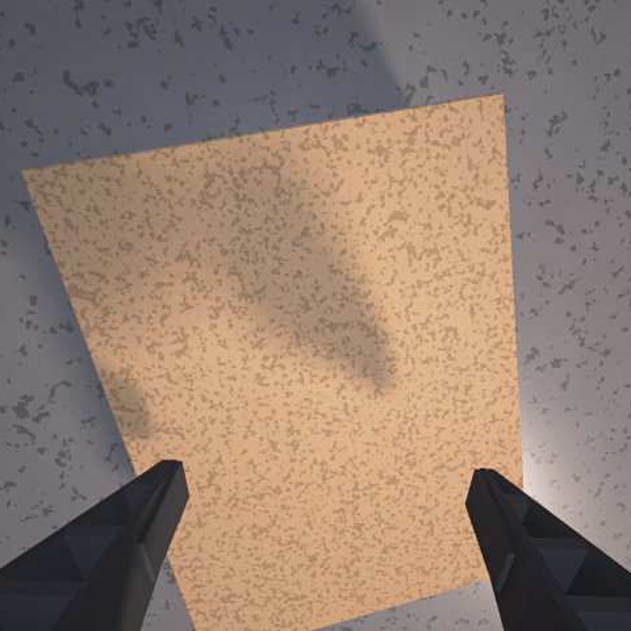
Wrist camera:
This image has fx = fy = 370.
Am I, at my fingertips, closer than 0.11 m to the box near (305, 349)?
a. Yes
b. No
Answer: a. Yes
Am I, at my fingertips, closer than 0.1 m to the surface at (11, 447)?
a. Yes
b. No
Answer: b. No
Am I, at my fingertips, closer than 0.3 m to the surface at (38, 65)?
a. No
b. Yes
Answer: b. Yes
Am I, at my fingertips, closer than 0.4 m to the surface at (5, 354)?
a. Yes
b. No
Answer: a. Yes
